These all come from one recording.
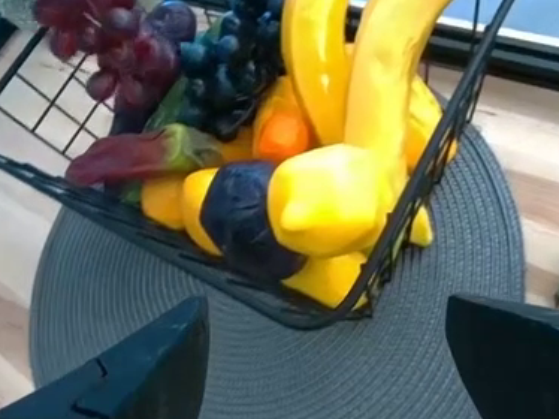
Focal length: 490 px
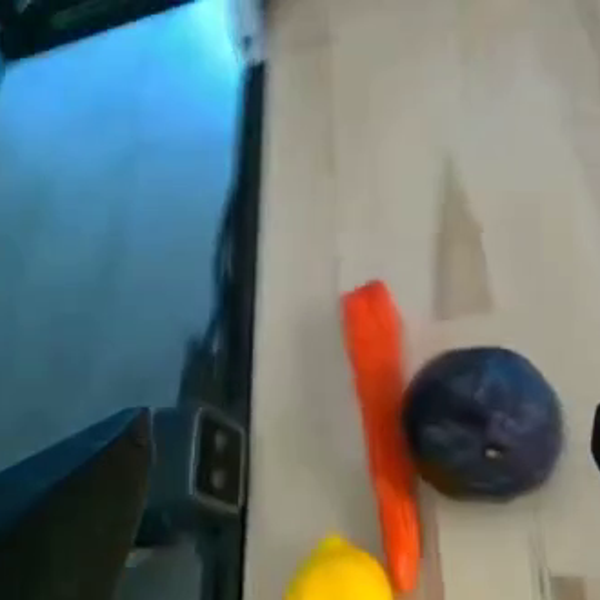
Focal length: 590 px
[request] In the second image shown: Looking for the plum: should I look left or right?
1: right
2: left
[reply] 1
